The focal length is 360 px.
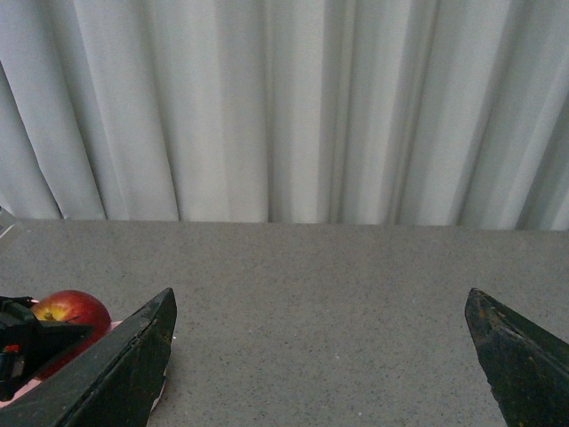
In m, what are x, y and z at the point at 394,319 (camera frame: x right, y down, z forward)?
(0.145, 0.135, 0.467)

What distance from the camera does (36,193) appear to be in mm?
653

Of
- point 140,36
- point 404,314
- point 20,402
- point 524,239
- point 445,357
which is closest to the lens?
point 20,402

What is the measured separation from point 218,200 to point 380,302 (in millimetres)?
340

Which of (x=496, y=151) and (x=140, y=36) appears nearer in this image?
(x=140, y=36)

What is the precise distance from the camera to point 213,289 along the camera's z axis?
518 mm

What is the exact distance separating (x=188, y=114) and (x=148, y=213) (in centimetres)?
21.2

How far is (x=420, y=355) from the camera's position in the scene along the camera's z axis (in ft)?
1.377

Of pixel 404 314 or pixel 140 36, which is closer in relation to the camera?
pixel 404 314

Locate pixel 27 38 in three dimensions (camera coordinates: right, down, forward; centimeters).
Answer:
(-36.9, -25.6, 50.2)

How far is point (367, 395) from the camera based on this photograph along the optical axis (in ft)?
1.233

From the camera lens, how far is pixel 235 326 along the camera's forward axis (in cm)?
45.8

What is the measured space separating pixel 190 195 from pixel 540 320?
1.913 ft

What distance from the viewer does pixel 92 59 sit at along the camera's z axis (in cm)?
50.5

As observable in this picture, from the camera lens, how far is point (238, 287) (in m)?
0.519

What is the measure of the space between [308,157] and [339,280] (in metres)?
0.221

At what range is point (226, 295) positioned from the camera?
1.662 feet
